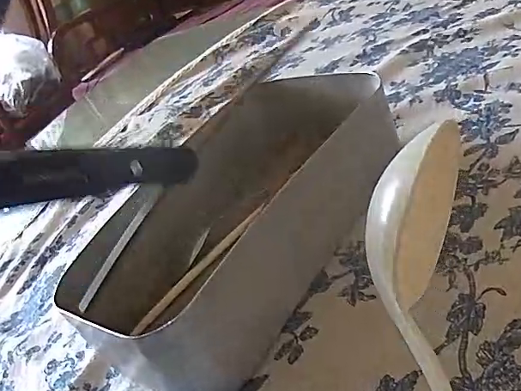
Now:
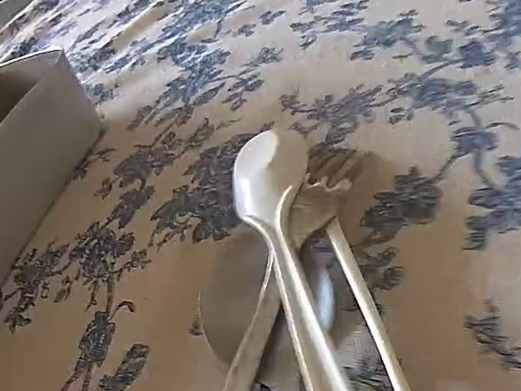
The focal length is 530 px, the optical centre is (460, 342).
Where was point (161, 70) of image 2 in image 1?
[443, 110]
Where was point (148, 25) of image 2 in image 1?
[400, 69]
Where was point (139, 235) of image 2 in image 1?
[487, 239]
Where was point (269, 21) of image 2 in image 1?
out of view
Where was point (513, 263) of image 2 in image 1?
out of view
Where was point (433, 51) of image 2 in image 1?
out of view
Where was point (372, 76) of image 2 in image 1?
out of view
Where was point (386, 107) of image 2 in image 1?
out of view
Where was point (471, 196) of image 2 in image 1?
out of view
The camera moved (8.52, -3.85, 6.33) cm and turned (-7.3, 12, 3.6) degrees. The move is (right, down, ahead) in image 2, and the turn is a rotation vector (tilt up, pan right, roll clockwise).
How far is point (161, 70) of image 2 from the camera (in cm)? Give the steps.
In image 1: (443, 110)
Lens distortion: too large to triangulate
Depth by eye ≈ 24.7 cm
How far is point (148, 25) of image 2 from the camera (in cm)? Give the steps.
In image 1: (400, 69)
Lens distortion: too large to triangulate
Depth by eye ≈ 28.9 cm
